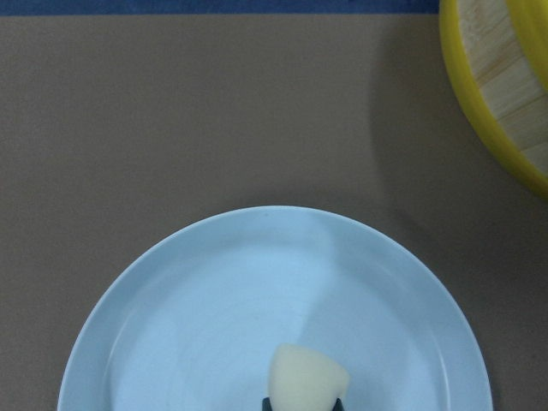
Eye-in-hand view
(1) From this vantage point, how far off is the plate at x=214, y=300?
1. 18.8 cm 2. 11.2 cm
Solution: 1.
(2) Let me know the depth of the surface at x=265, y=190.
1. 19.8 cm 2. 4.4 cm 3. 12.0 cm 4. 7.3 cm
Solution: 1.
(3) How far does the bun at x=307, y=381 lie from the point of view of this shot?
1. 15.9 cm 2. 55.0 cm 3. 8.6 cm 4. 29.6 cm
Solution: 1.
